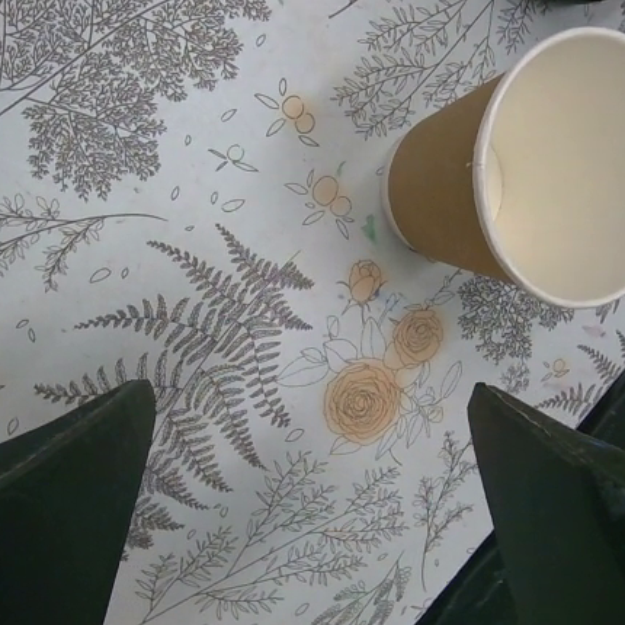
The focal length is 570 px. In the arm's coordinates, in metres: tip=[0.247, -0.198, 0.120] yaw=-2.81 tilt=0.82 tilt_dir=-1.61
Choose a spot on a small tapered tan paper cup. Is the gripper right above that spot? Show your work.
Small tapered tan paper cup: at (547, 183)
Spot straight below the gripper: (229, 342)
Offset right in the picture ≈ 0.136 m
Offset up in the picture ≈ 0.069 m
Picture right, in the arm's axes = (cos(yaw), sin(yaw)) = (cos(-2.81), sin(-2.81)) = (-0.946, -0.326)
Picture up, in the arm's axes = (-sin(yaw), cos(yaw)) = (0.326, -0.946)
Move = offset right × picture right + offset up × picture up = 0.136 × (-0.946, -0.326) + 0.069 × (0.326, -0.946) = (-0.106, -0.110) m
New position = tip + move = (0.247, -0.198) + (-0.106, -0.110) = (0.141, -0.308) m
Distance to move = √((-0.106)² + (-0.110)²) = 0.153 m
Lined up (within 0.02 m)? 0.153 ≥ 0.02, so no
